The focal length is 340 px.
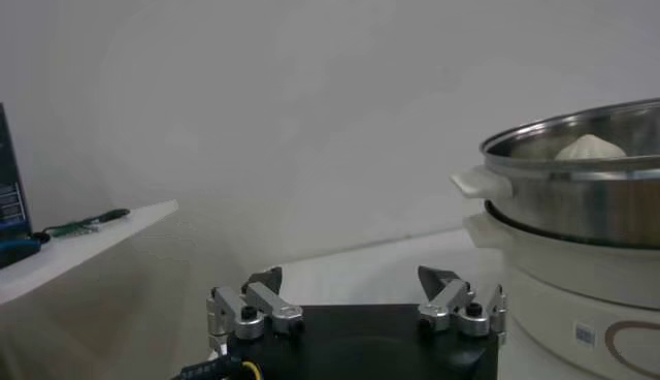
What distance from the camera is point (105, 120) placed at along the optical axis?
749mm

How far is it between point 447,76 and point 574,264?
469 millimetres

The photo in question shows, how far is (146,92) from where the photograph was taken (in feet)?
2.377

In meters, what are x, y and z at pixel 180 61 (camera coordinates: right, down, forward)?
(-0.309, -0.277, 0.701)

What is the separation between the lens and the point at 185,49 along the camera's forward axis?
0.694 metres

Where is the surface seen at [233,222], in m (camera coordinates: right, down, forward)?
(-0.223, 0.062, 0.784)

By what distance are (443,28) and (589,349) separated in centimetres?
56.4

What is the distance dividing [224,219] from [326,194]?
0.246 metres

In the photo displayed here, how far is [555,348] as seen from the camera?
0.338 meters

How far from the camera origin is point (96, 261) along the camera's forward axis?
85.2 centimetres

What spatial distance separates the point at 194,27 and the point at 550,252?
71.9 centimetres

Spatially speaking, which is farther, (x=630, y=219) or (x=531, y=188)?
(x=531, y=188)

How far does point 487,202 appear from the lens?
401 millimetres

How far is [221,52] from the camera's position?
689mm

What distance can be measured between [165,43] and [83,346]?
83.5 centimetres

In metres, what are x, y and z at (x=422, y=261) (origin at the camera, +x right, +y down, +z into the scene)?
(0.171, 0.122, 0.630)

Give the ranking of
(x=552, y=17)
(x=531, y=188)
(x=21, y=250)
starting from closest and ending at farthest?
(x=531, y=188) → (x=21, y=250) → (x=552, y=17)

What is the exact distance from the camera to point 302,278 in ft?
2.241

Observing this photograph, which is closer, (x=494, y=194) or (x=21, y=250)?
(x=494, y=194)

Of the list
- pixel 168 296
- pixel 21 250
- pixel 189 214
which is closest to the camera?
pixel 21 250

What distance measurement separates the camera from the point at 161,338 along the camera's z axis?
892 millimetres

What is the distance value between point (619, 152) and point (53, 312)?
4.126 feet

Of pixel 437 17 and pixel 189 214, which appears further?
pixel 189 214
